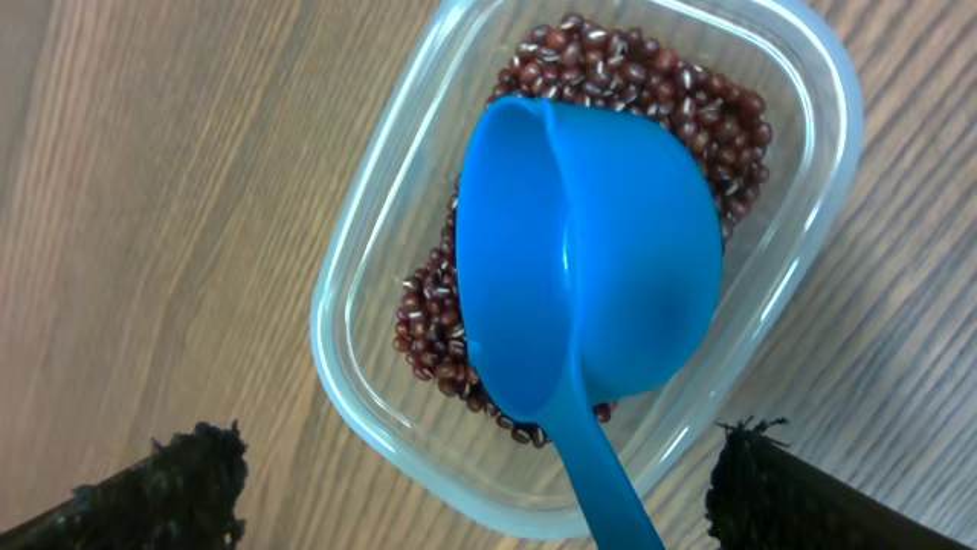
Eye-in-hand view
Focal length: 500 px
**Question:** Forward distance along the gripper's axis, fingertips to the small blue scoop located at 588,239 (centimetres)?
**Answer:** around 2.7cm

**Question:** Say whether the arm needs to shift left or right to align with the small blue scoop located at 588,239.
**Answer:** right

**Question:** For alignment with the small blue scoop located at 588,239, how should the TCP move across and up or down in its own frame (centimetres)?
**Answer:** right by 2.2cm; up by 3.4cm

